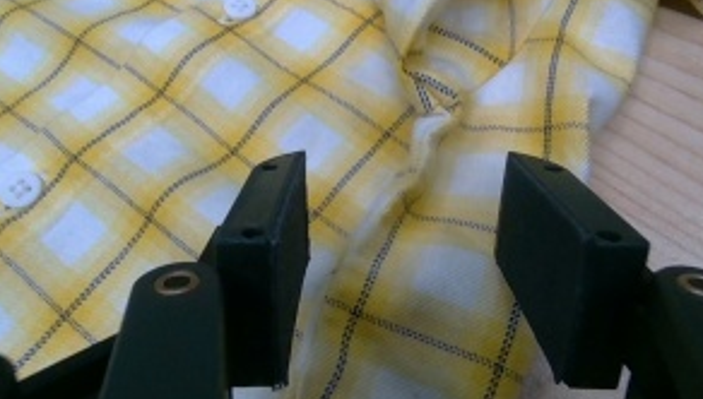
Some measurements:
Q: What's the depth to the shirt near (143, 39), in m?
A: roughly 0.158m
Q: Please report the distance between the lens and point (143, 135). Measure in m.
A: roughly 0.143m
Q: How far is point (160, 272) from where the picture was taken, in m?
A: roughly 0.070m
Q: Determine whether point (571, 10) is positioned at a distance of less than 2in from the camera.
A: no
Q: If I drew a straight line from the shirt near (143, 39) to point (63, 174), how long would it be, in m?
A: roughly 0.048m
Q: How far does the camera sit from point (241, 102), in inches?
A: roughly 5.7in
